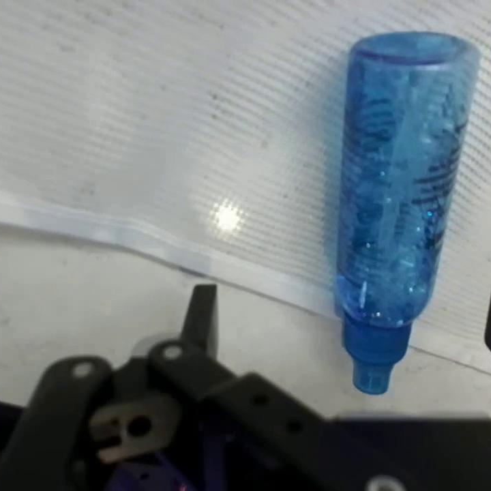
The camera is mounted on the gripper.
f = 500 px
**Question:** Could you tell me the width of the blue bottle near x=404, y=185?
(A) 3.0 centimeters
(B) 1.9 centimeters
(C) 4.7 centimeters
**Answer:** A

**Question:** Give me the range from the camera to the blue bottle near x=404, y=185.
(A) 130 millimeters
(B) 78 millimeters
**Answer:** A

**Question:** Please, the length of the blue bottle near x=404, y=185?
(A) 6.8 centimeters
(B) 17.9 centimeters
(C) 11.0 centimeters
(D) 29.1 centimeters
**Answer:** C

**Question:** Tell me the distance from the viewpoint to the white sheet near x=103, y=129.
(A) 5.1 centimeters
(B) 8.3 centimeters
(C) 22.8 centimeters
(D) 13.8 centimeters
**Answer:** D

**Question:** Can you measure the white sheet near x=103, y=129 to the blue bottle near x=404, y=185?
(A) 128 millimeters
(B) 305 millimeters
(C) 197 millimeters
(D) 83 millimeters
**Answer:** D

